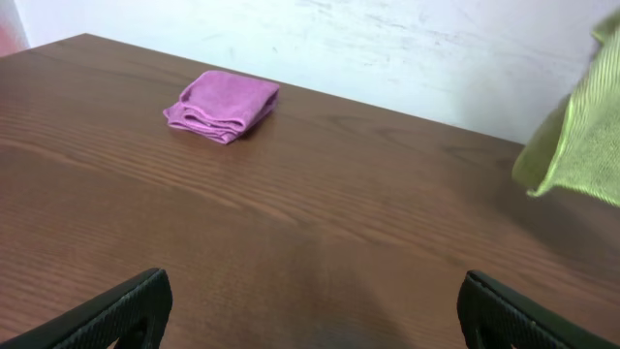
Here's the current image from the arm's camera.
- If you faced the camera, which of your ears, right or left, would be nearer to the lime-green cloth at <569, 158>?
- Left.
- If the camera pans steadily, which direction, left or right, makes the lime-green cloth at <569, 158> drop out of view soonest?
- Left.
